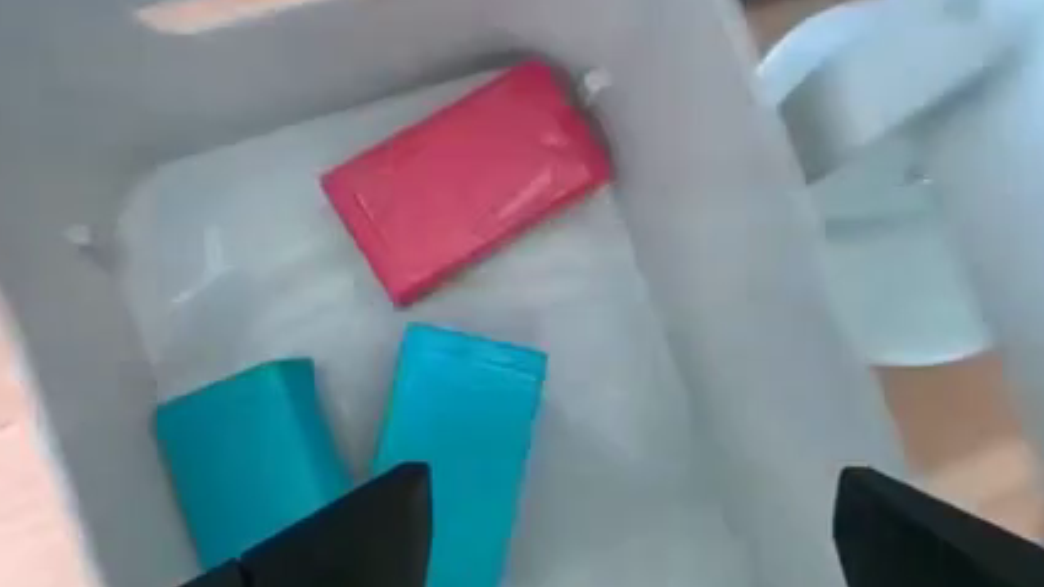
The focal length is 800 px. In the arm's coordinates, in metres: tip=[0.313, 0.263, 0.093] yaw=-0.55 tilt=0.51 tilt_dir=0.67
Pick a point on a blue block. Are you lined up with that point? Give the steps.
Blue block: pixel (259, 472)
Where the gripper would land: (529, 479)
Error right in the image ~ -0.062 m
Error up in the image ~ 0.002 m
Image right, in the arm's axes = (cos(yaw), sin(yaw)) = (cos(-0.55), sin(-0.55)) = (0.853, -0.523)
Image up, in the arm's axes = (-sin(yaw), cos(yaw)) = (0.523, 0.853)
Move = error right * image right + error up * image up = -0.062 * (0.853, -0.523) + 0.002 * (0.523, 0.853) = (-0.052, 0.034) m
New position = tip + move = (0.313, 0.263) + (-0.052, 0.034) = (0.261, 0.297) m
Distance to move = sqrt((-0.052)**2 + 0.034**2) = 0.062 m
Lined up (within 0.02 m)? 0.062 >= 0.02, so no
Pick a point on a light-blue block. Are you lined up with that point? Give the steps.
Light-blue block: pixel (465, 384)
Where the gripper would land: (529, 479)
Error right in the image ~ -0.018 m
Error up in the image ~ 0.022 m
Image right, in the arm's axes = (cos(yaw), sin(yaw)) = (cos(-0.55), sin(-0.55)) = (0.853, -0.523)
Image up, in the arm's axes = (-sin(yaw), cos(yaw)) = (0.523, 0.853)
Move = error right * image right + error up * image up = -0.018 * (0.853, -0.523) + 0.022 * (0.523, 0.853) = (-0.004, 0.028) m
New position = tip + move = (0.313, 0.263) + (-0.004, 0.028) = (0.309, 0.291) m
Distance to move = sqrt((-0.004)**2 + 0.028**2) = 0.028 m
Lined up (within 0.02 m)? 0.028 >= 0.02, so no
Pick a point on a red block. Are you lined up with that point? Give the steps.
Red block: pixel (477, 170)
Where the gripper would land: (529, 479)
Error right in the image ~ -0.016 m
Error up in the image ~ 0.072 m
Image right, in the arm's axes = (cos(yaw), sin(yaw)) = (cos(-0.55), sin(-0.55)) = (0.853, -0.523)
Image up, in the arm's axes = (-sin(yaw), cos(yaw)) = (0.523, 0.853)
Move = error right * image right + error up * image up = -0.016 * (0.853, -0.523) + 0.072 * (0.523, 0.853) = (0.024, 0.070) m
New position = tip + move = (0.313, 0.263) + (0.024, 0.070) = (0.337, 0.333) m
Distance to move = sqrt(0.024**2 + 0.070**2) = 0.074 m
Lined up (within 0.02 m)? 0.074 >= 0.02, so no
